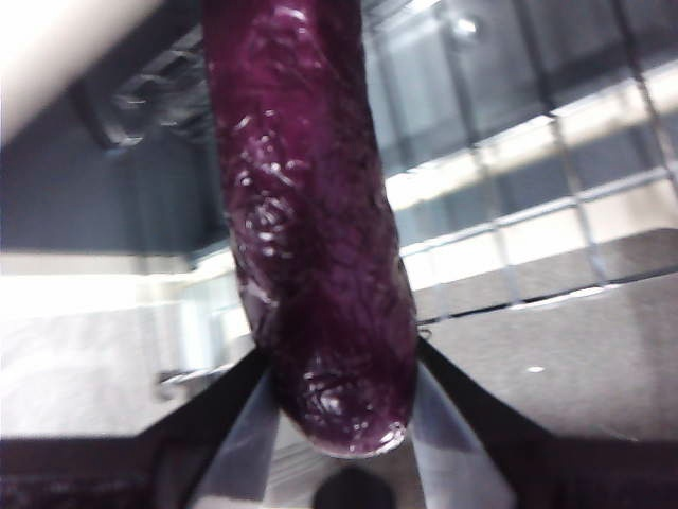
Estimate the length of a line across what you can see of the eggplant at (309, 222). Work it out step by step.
Actual span ~ 3.4 cm
Edges: (231, 237), (391, 208)
Apparent span = sqrt((391 - 231)**2 + (237 - 208)**2) = 163 px
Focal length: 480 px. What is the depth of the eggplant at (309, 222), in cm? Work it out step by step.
Distance = focal length * actual span / apparent span = 480 * 3.4 / 163 = 10.0 cm
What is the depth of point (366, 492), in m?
0.258
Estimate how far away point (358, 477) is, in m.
0.261
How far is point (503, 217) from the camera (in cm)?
21.9
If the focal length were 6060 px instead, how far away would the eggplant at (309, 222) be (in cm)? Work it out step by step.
Distance = focal length * actual span / apparent span = 6060 * 3.4 / 163 = 126.4 cm
